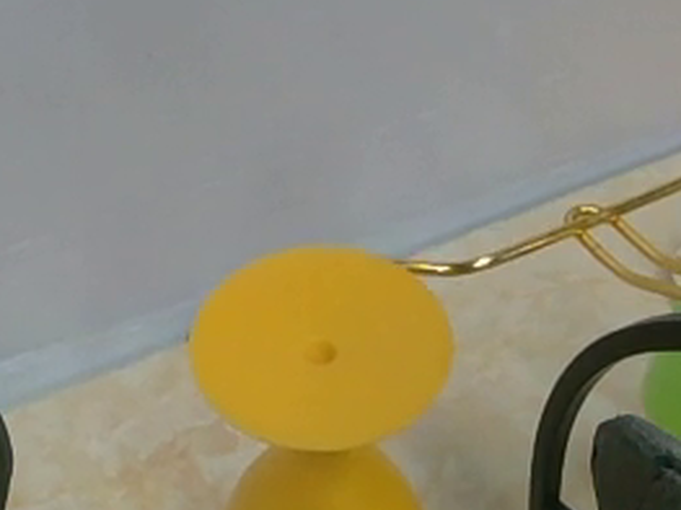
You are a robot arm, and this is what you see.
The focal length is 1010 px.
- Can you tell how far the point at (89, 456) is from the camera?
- 57.7 centimeters
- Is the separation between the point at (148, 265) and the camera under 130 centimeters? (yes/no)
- yes
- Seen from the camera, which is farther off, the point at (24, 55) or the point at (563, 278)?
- the point at (563, 278)
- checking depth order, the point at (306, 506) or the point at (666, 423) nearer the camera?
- the point at (306, 506)
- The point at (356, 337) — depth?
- 29.1 centimeters
